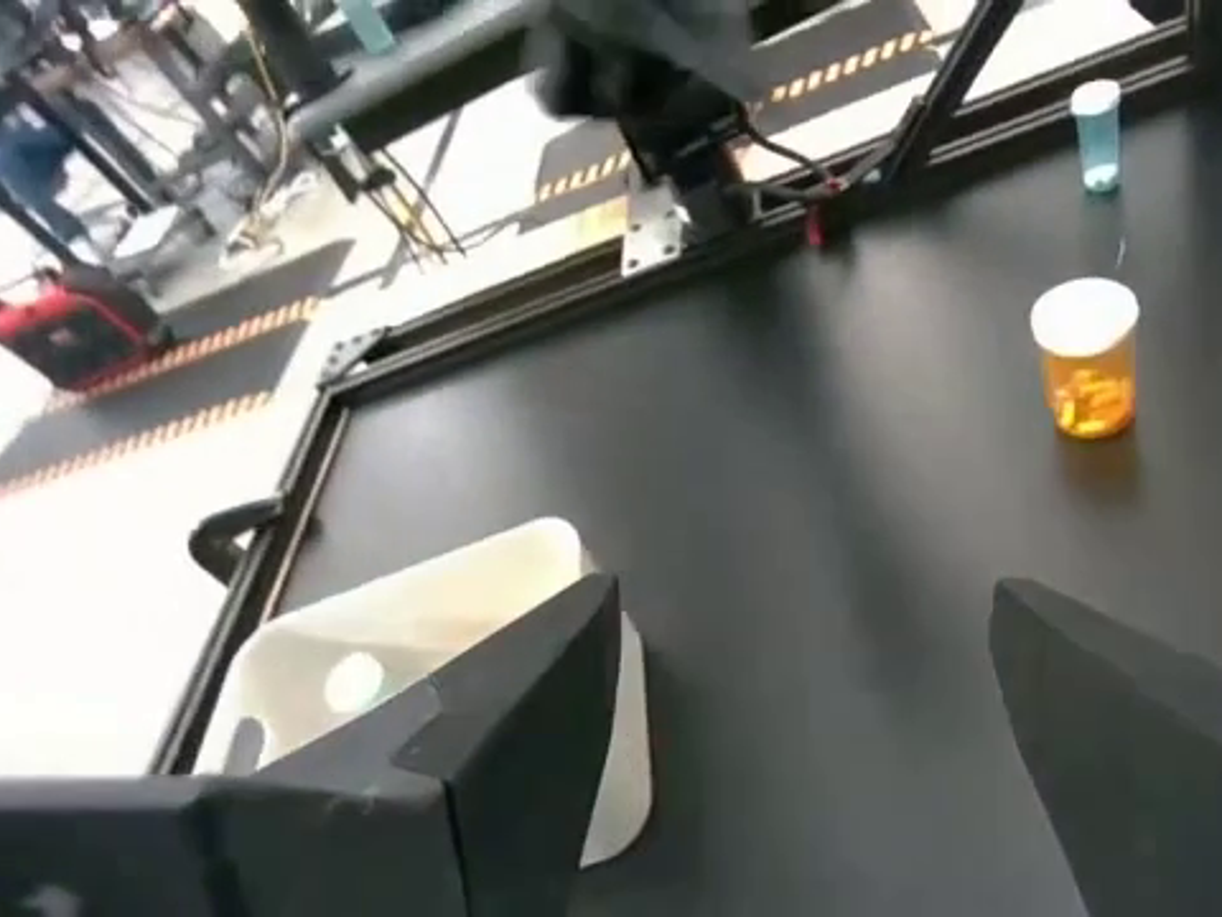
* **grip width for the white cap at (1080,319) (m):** 0.044
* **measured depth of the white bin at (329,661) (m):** 0.431
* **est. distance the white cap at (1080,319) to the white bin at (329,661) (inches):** 16.2
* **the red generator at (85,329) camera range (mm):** 3024
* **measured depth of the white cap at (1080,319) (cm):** 37.4
